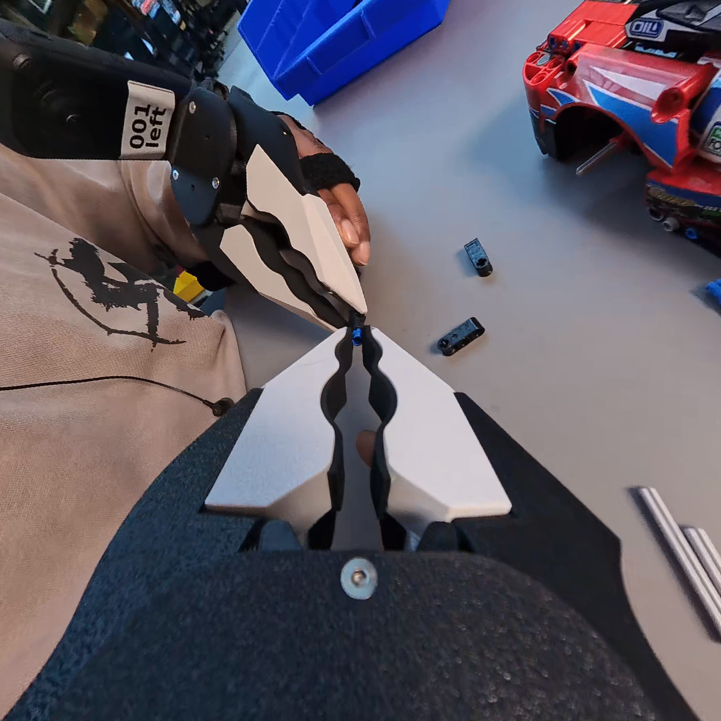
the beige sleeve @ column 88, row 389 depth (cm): 19.3
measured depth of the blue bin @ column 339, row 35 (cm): 30.6
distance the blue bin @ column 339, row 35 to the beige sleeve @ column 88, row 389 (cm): 38.3
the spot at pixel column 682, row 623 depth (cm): 9.0
